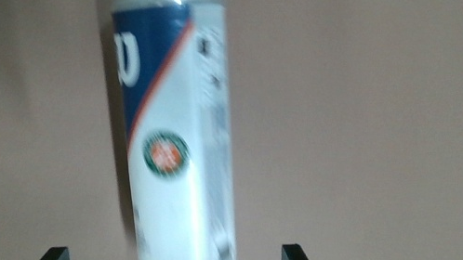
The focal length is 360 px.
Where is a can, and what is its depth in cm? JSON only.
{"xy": [174, 174], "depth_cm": 23.2}
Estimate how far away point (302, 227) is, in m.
0.33
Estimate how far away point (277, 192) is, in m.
0.32
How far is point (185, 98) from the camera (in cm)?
22.4
